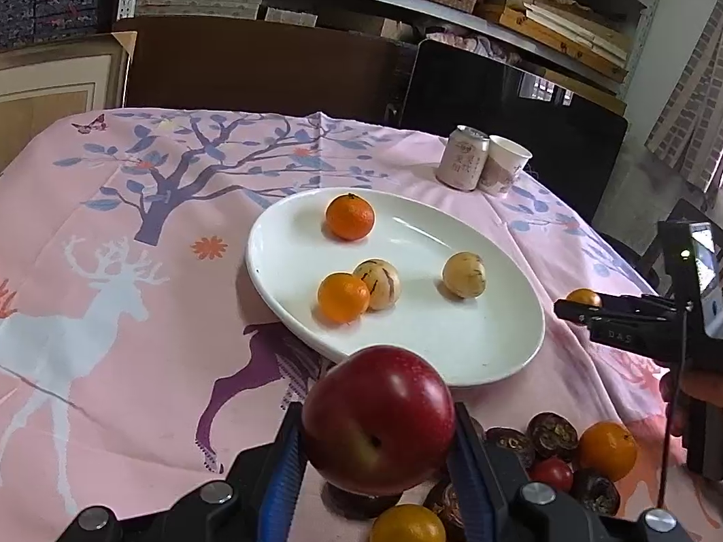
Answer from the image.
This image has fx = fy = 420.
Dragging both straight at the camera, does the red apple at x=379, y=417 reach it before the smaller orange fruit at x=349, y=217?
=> yes
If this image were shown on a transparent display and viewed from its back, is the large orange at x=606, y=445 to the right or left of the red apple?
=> left
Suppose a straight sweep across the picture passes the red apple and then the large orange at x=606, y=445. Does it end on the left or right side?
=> right
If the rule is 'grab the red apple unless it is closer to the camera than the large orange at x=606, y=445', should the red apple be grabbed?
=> no
